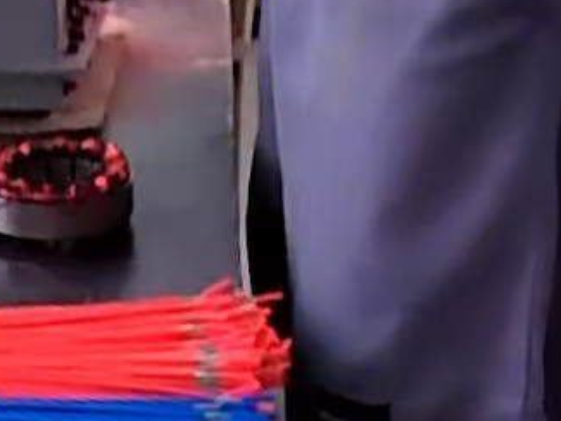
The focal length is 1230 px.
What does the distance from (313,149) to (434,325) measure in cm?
12.0

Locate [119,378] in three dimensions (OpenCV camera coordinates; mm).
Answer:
(-69, 73, 527)

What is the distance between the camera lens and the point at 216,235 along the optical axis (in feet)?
2.353

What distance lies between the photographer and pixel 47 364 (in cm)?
53.3

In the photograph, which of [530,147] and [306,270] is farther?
[306,270]

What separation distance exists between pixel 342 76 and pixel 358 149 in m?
0.041

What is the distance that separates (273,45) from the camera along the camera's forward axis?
0.746m

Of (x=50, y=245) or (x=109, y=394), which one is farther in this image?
(x=50, y=245)

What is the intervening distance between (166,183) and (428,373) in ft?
0.744

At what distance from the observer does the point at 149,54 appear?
106.5 centimetres

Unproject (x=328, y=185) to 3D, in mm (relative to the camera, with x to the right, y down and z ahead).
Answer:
(25, -13, 655)

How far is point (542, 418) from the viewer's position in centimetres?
60.9

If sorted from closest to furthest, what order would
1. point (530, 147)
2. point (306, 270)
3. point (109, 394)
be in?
1. point (109, 394)
2. point (530, 147)
3. point (306, 270)

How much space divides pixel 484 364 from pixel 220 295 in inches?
5.43

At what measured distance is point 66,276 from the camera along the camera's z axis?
26.87 inches

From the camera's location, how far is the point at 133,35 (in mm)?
1089

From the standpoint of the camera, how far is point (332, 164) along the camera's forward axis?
65.4 centimetres

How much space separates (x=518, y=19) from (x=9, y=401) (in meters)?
0.282

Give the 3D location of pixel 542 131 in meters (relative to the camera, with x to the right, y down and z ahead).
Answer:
(0.125, -0.037, 0.601)

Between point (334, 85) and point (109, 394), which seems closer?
point (109, 394)

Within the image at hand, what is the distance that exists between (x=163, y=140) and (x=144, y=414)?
0.334 meters

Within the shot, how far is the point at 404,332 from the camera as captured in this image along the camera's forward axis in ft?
2.042

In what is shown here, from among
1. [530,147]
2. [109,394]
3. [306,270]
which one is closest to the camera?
[109,394]
